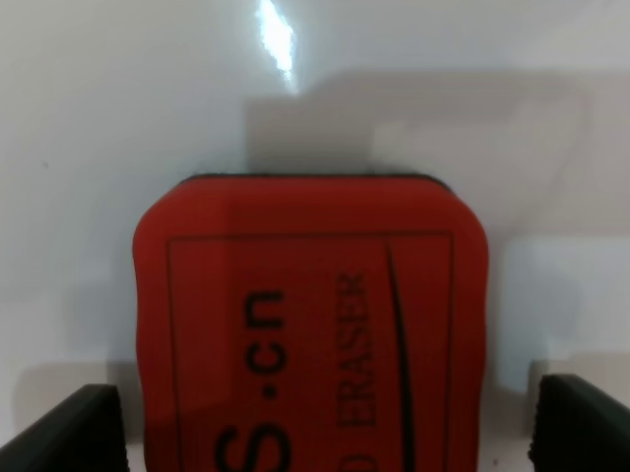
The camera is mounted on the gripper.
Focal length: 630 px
What's the distance from my viewpoint to the eraser @ 311,334? 9.4 cm
What's the as-the-crow-flies distance from the point at 266,467 to the point at 126,244? 4.5 cm
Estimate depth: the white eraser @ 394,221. I can't tell, because I don't see any white eraser.
